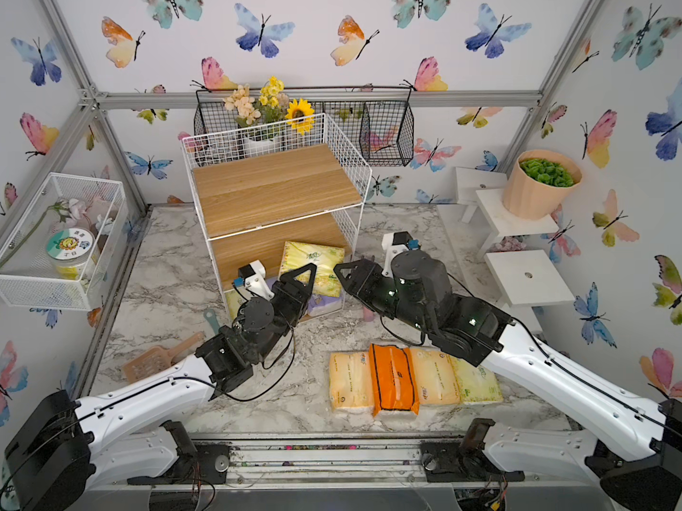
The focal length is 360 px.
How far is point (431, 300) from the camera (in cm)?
49.9
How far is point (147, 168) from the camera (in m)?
1.149
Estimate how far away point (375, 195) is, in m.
1.252
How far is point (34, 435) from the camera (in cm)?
42.7
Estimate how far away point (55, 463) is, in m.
0.398
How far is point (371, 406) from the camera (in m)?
0.789
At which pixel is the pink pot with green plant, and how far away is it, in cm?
(538, 183), 79.0 cm
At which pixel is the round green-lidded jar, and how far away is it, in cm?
(69, 248), 65.9 cm
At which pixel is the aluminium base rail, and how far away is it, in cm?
(396, 465), 75.9 cm
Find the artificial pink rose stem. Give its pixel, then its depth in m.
(95, 213), 0.800 m
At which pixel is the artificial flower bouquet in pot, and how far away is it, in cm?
(263, 114), 86.7 cm
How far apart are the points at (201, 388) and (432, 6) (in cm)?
90.9
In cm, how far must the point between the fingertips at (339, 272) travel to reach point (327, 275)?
2.3
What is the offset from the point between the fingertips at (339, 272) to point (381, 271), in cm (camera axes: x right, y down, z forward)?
6.1, -1.0, -8.6
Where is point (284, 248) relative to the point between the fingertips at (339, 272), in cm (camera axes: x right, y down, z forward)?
-10.7, -4.6, 3.8
